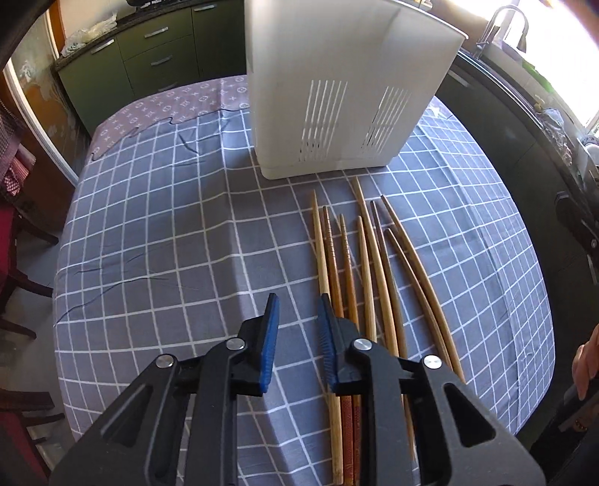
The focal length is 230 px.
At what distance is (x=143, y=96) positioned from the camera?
3.358 ft

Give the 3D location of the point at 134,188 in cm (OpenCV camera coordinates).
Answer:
(-15.8, -5.5, 17.8)

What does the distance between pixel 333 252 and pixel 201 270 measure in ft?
0.317

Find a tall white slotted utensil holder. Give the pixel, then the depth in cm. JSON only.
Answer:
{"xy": [337, 94], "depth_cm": 11.9}

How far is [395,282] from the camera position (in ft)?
0.547

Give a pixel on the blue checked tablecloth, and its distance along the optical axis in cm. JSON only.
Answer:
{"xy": [169, 224], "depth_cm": 16.7}

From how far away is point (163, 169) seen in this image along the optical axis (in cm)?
18.9

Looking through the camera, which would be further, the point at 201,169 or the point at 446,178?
the point at 446,178

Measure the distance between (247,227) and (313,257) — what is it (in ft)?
0.181

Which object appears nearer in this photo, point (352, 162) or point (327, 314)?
point (327, 314)

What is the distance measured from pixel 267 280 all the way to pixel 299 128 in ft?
0.352

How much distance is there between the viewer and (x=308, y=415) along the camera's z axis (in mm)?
123

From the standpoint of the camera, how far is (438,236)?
18.8cm

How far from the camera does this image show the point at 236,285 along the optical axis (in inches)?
6.06

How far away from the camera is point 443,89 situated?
51.7cm

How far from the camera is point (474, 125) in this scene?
1.646ft

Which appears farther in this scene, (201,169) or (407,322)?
(201,169)

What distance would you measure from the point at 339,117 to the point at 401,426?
166mm

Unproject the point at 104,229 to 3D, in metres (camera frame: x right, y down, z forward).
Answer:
(-0.180, -0.015, 0.158)
